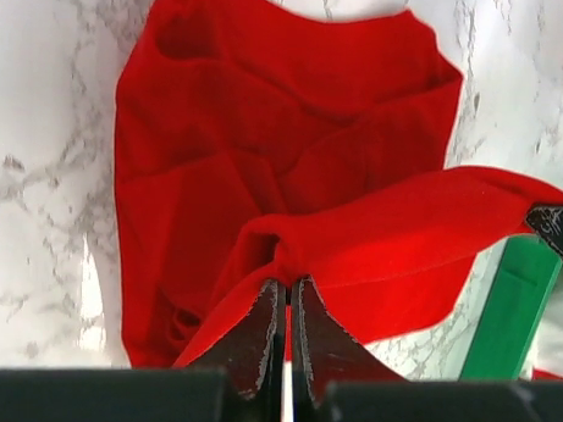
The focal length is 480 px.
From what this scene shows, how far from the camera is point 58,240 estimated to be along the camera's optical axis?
0.237 meters

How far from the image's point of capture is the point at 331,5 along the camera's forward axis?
283mm

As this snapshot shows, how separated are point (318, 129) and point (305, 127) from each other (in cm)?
1.0

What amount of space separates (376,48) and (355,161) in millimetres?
74

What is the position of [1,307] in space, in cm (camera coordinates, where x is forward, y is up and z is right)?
(23.2, -4.7, -13.5)

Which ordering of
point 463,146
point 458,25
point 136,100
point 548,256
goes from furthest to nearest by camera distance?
1. point 548,256
2. point 463,146
3. point 458,25
4. point 136,100

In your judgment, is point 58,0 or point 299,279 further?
point 58,0

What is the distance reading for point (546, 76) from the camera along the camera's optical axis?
439mm

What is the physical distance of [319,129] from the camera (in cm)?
30.1

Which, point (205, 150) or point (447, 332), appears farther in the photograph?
point (447, 332)

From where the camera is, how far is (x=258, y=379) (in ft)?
0.230

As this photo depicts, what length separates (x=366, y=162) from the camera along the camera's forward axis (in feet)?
1.057

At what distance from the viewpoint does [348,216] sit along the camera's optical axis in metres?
0.200

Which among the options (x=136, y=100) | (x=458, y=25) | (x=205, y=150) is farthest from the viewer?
(x=458, y=25)

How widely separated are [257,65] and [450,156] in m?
0.206

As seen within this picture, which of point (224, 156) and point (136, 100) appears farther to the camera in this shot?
point (224, 156)

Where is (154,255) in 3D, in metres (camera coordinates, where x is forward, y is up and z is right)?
(0.255, -0.024, -0.067)

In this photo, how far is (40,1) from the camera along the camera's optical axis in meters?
0.203

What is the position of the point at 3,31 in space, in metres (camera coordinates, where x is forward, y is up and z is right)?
(0.198, 0.073, -0.113)

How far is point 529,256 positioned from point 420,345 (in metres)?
0.142

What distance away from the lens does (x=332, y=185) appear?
311 millimetres

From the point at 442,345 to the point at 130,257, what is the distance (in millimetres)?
364
